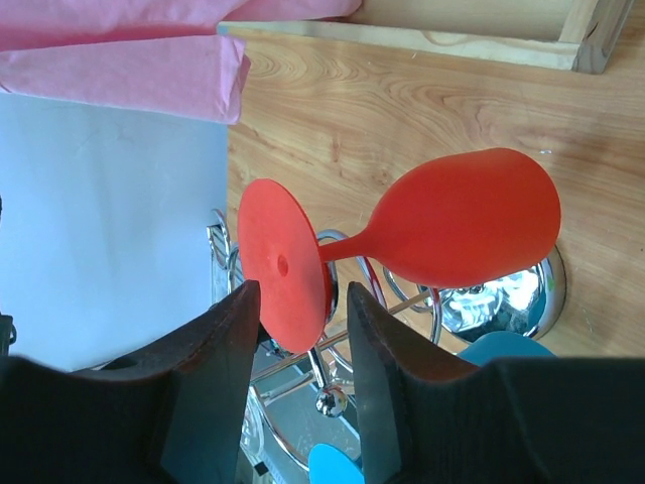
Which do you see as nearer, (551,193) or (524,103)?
(551,193)

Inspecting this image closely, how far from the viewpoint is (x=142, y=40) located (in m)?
0.30

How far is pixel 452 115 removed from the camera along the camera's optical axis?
14.81 inches

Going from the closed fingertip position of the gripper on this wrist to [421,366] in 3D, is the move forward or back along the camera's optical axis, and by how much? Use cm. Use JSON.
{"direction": "back", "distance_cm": 7.8}

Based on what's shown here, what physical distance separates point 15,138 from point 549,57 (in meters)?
0.73

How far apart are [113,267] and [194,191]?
229mm

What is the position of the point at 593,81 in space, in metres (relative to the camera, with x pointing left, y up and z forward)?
(-0.199, 0.115, 0.282)

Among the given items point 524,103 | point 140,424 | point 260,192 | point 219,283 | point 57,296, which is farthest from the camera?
point 219,283

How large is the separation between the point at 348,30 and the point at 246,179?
0.40 metres

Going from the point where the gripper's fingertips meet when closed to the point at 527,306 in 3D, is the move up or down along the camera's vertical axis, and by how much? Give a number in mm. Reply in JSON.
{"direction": "down", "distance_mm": 38}

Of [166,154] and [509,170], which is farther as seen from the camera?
[166,154]

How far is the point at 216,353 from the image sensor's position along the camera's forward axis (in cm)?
8.3

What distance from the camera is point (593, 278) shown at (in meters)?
0.31

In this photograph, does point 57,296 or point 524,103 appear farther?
point 57,296

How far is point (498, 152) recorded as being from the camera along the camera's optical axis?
0.774 feet

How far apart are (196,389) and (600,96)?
1.098 feet

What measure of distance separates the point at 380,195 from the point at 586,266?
0.23 m

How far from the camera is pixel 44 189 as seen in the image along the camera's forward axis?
673 mm

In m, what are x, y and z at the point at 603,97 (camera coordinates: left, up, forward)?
(-0.204, 0.102, 0.279)

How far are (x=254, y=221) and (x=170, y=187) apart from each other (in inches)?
27.66

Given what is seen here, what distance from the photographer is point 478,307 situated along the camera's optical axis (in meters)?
0.37

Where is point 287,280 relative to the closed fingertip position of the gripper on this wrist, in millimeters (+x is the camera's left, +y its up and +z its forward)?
(7, 2, 15)

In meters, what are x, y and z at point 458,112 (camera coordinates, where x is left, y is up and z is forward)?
(-0.132, 0.121, 0.371)

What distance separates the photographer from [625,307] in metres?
0.29

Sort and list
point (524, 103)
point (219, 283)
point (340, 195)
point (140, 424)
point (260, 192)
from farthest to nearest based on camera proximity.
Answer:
point (219, 283), point (340, 195), point (524, 103), point (260, 192), point (140, 424)

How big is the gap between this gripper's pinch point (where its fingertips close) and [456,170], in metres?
0.11

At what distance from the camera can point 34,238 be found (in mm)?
695
